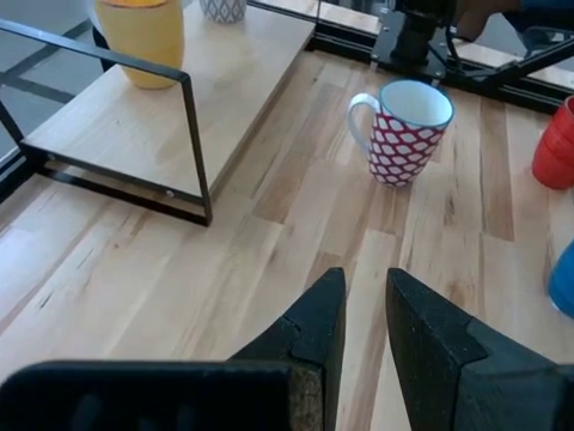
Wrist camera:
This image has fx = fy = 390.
**Where is the red-patterned mug at (404, 129) vertically relative to where my hand is pointing, in the wrist camera image?**
Target offset 4 millimeters up.

**For alignment with the red-patterned mug at (404, 129), would you move the gripper left or right?**
My answer: right.

**How far is the red-patterned mug at (404, 129) in front of your fingers, counting only the direction they point?**
Looks like 320 millimeters.

